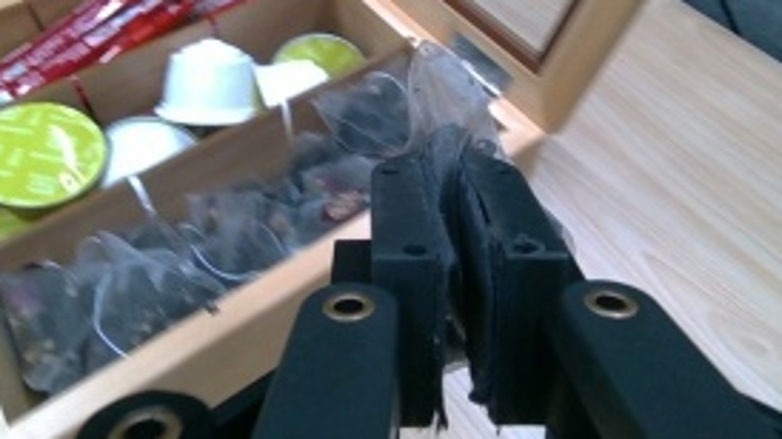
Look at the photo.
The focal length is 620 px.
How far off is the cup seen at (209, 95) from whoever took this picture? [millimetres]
The depth is 281 millimetres.
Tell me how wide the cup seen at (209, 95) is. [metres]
That'd be about 0.039 metres.
